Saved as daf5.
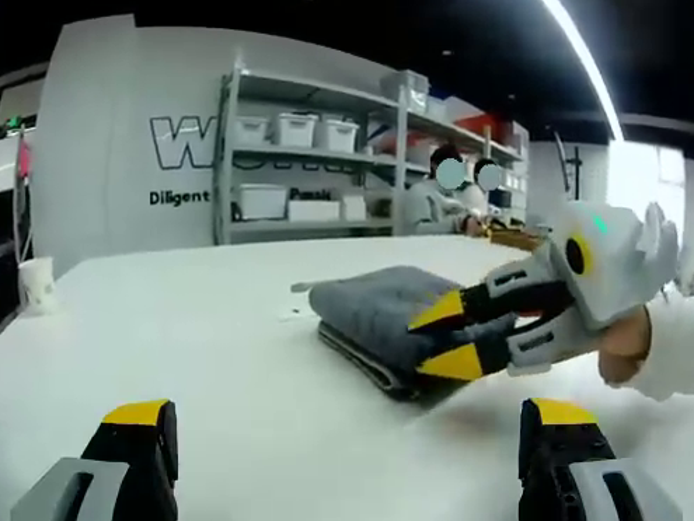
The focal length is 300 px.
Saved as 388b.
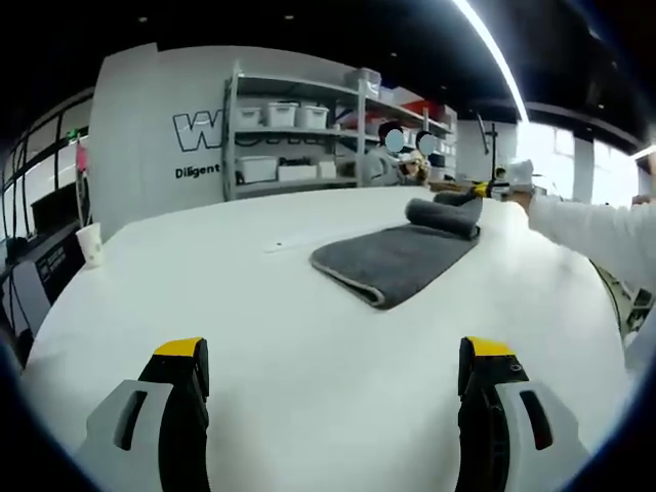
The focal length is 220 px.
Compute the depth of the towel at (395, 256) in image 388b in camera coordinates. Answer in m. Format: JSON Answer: {"value_m": 0.31}
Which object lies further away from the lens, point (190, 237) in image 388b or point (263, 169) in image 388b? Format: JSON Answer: {"value": "point (263, 169) in image 388b"}
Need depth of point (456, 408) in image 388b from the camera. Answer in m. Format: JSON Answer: {"value_m": 0.10}
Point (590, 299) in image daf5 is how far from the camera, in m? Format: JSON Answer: {"value_m": 0.13}
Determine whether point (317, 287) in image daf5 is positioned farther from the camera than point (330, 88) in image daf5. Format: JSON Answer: {"value": false}
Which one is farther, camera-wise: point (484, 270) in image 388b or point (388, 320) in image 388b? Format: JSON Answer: {"value": "point (484, 270) in image 388b"}
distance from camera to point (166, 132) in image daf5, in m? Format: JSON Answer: {"value_m": 1.96}
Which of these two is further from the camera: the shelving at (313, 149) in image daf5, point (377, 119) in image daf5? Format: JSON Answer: {"value": "point (377, 119) in image daf5"}
